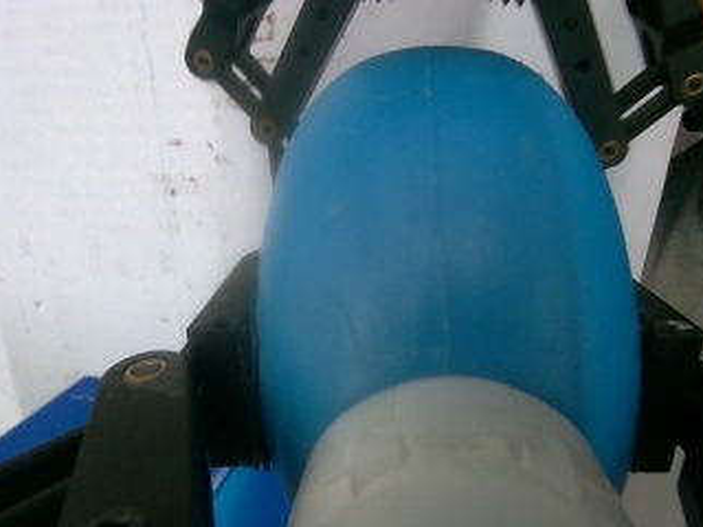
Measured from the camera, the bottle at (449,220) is 64 millimeters away.
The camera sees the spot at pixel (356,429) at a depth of 53 millimeters.
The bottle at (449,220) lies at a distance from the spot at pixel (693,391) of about 47 millimeters.
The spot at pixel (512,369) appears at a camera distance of 60 millimeters.
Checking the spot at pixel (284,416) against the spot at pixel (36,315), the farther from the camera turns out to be the spot at pixel (36,315).
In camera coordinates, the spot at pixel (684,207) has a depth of 400 millimeters.
